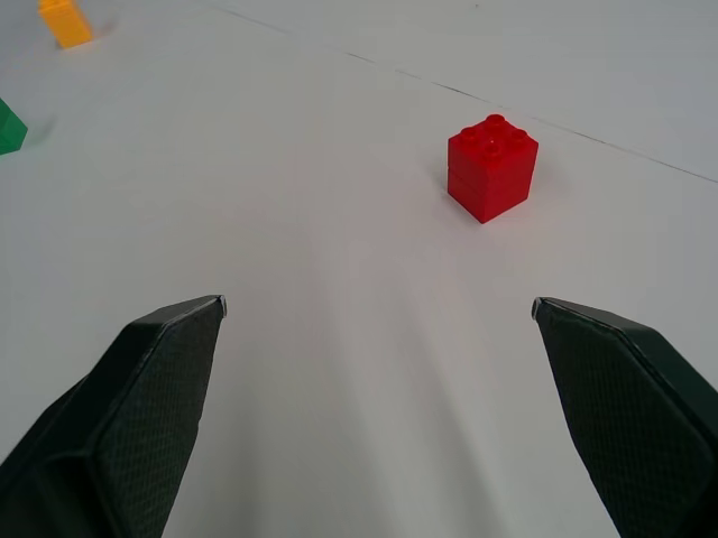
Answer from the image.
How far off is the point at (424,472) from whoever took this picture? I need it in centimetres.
Approximately 16 centimetres
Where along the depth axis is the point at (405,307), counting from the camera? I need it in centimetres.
Approximately 21 centimetres
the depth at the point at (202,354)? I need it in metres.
Approximately 0.09 metres
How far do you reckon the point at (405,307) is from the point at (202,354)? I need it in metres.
Approximately 0.13 metres
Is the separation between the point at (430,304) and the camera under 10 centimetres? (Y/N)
N
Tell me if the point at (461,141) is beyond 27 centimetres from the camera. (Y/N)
N
